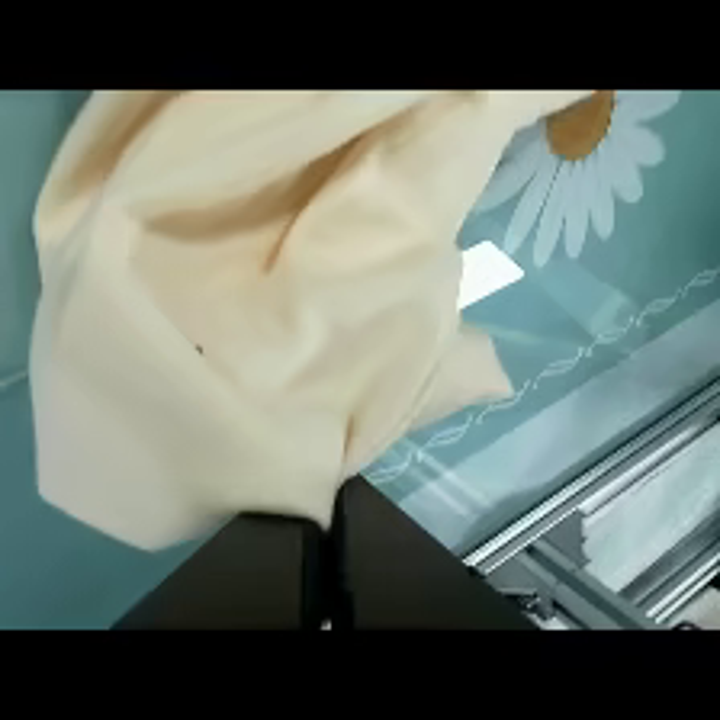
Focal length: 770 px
From where the picture was taken, the point at column 599, row 548 is about 46 centimeters away.
From the camera's viewpoint, the closer of the point at column 506, row 583 and the point at column 114, row 564 is the point at column 114, row 564.
distance from the point at column 638, row 548 to the point at column 477, row 531 is roughly 15 centimeters
The picture puts the point at column 638, row 548 at a depth of 49 centimeters.
Measured in 3D, the distance from the point at column 609, row 348 to the point at column 599, row 548 is 13 centimeters.
